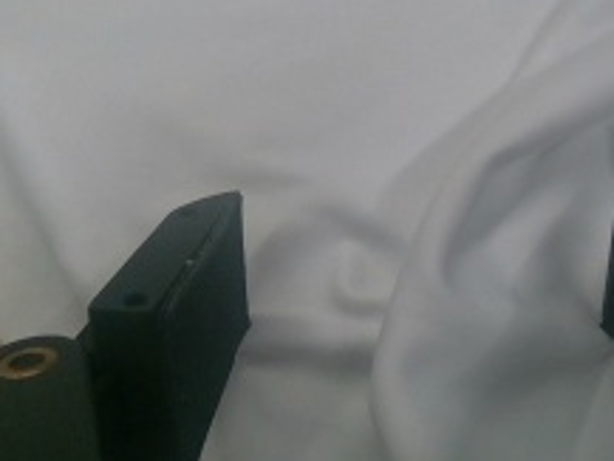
[request] Which is closest to the camera between the surface at x=182, y=224 and the surface at x=414, y=29?
[reply] surface at x=182, y=224
[request] How far away from the viewer does the T-shirt at x=338, y=32 sit in centimetres?
[reply] 13.9
[request] Estimate the camera's range to the surface at x=425, y=453. (Unit: centimetres)
[reply] 8.3
[request] camera to the surface at x=490, y=145 distance pls
(Unit: centimetres)
[reply] 10.1
[request] So which is further, the surface at x=510, y=230 or the surface at x=406, y=137?
[reply] surface at x=406, y=137
